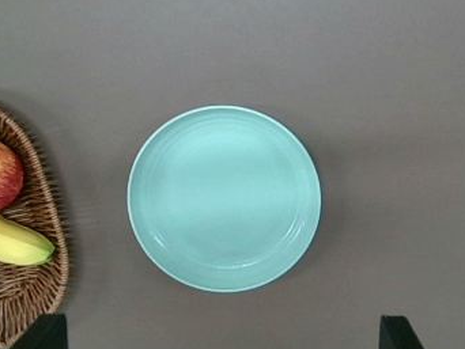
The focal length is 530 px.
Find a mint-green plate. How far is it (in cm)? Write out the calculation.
Position in the image: (222, 186)
Endpoints: (128, 198), (320, 198)
Span in pixels = 320 - 128 = 192 px
Real span: about 19.7 cm
Depth = focal length * real span / span in pixels = 530 * 19.7 / 192 = 54.4 cm
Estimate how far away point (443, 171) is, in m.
0.56
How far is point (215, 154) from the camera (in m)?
0.55
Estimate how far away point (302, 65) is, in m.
0.54
